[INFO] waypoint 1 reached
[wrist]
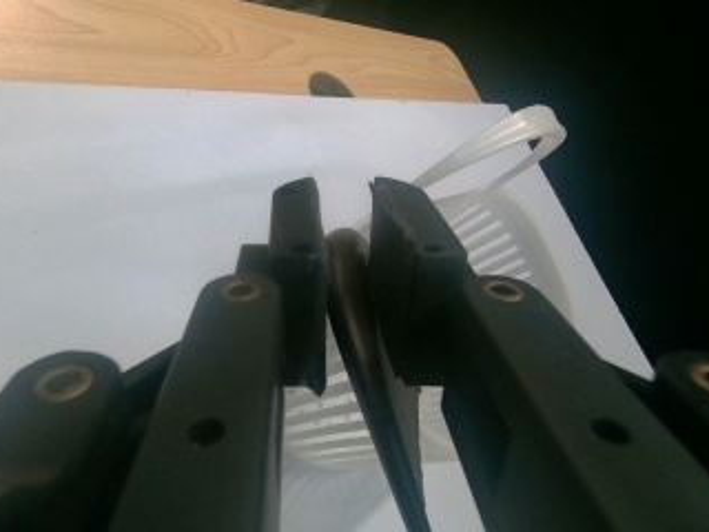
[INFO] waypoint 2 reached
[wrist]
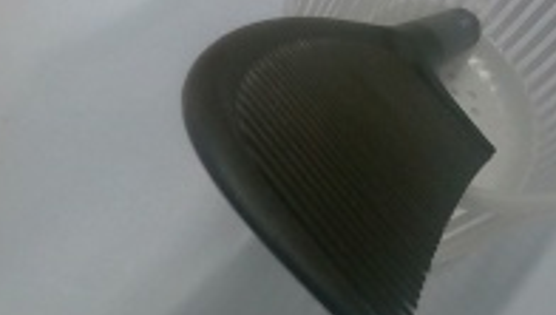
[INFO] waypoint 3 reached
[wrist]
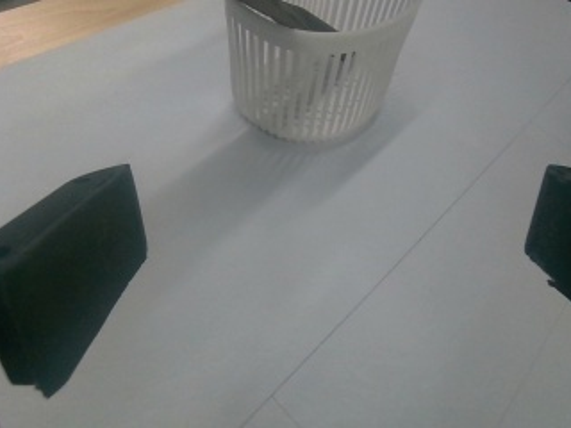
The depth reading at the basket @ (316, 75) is twenty-two centimetres.
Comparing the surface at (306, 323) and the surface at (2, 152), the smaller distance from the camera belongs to the surface at (306, 323).
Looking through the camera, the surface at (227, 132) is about twenty-eight centimetres away.
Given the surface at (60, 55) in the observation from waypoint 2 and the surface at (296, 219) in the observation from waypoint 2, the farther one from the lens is the surface at (60, 55) in the observation from waypoint 2.
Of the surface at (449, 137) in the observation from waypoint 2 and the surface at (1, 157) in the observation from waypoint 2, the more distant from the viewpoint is the surface at (1, 157) in the observation from waypoint 2.
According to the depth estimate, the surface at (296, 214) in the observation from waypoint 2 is eight centimetres from the camera.
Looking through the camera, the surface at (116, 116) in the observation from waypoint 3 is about twenty-eight centimetres away.
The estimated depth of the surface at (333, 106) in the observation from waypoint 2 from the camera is eleven centimetres.
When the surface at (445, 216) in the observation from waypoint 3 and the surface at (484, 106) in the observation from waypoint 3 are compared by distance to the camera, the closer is the surface at (445, 216) in the observation from waypoint 3.
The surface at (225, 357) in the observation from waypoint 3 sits twenty centimetres from the camera.
